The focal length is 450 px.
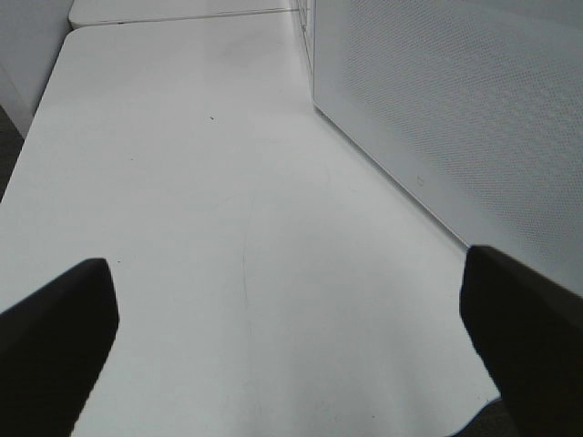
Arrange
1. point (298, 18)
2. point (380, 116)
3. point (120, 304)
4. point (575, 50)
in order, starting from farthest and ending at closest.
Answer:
point (298, 18) → point (380, 116) → point (120, 304) → point (575, 50)

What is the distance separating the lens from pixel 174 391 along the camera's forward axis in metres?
0.341

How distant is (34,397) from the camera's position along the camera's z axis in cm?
8.4

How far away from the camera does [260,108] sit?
0.547 m

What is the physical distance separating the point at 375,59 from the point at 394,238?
0.164m

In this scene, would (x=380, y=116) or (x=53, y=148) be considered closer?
(x=380, y=116)

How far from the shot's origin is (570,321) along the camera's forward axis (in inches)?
3.27

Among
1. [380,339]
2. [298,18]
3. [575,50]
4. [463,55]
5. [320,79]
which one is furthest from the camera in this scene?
[298,18]

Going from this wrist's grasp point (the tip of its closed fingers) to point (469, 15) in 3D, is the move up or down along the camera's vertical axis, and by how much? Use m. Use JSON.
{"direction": "up", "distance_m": 0.152}

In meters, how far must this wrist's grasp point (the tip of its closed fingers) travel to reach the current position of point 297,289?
0.275

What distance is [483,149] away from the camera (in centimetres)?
33.6

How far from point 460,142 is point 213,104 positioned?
0.313 meters

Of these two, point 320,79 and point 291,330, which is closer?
point 291,330

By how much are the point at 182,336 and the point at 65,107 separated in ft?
1.148

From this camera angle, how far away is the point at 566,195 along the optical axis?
0.291 metres

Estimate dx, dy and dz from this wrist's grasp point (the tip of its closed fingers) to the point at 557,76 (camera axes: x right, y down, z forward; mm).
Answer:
(156, -103, 143)

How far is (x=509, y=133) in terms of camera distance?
310mm

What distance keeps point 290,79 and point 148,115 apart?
0.182 metres

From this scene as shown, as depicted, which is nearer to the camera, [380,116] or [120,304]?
[120,304]

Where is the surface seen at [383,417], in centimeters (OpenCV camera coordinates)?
(6.8, 15.7, 32.6)

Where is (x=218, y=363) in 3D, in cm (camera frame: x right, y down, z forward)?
(-5.6, 12.9, 35.3)

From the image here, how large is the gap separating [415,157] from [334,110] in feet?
0.413

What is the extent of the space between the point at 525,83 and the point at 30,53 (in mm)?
556

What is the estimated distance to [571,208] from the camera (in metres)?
0.292

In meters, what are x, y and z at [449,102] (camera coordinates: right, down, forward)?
(0.122, -0.073, 0.345)

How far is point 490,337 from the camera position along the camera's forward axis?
11.1 centimetres

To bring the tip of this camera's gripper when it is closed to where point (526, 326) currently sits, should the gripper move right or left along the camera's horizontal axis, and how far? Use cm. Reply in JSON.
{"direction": "right", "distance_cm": 5.1}
